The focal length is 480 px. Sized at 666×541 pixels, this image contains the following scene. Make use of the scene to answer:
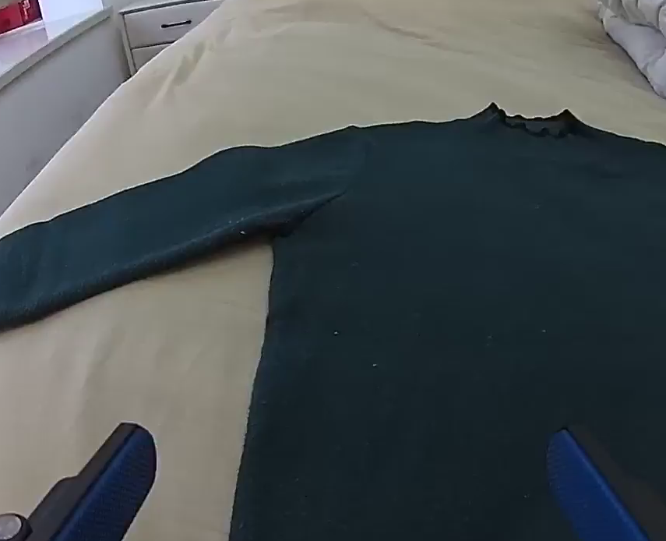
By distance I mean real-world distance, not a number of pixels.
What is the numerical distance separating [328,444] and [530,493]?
0.110 meters

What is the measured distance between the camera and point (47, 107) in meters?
1.318

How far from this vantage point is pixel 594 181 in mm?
406

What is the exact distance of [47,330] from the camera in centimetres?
31.2

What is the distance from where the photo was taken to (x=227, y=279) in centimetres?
34.2

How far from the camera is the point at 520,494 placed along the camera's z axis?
0.209 meters

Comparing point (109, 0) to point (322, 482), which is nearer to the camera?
point (322, 482)

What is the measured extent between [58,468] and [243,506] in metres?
0.119

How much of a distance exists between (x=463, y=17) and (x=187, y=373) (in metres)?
0.875

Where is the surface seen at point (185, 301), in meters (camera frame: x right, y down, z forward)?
(-0.105, 0.021, 0.328)

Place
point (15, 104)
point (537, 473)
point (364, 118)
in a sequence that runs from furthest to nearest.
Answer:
point (15, 104) → point (364, 118) → point (537, 473)

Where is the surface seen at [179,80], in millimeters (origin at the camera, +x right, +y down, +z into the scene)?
(-228, -282, 646)

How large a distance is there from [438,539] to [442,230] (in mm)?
228

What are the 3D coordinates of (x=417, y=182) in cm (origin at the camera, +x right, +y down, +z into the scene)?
(7.3, -7.7, 40.8)

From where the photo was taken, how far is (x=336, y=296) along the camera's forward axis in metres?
0.318

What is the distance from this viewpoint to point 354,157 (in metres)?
0.441

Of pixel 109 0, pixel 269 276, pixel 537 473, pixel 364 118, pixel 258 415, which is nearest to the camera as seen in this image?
pixel 537 473

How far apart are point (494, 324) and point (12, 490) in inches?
12.67

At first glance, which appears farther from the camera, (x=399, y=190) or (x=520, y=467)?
(x=399, y=190)

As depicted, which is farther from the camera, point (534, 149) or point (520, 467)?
point (534, 149)

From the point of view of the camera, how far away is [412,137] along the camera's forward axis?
465 millimetres

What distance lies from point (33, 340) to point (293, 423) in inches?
8.35

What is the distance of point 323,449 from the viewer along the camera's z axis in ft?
0.788
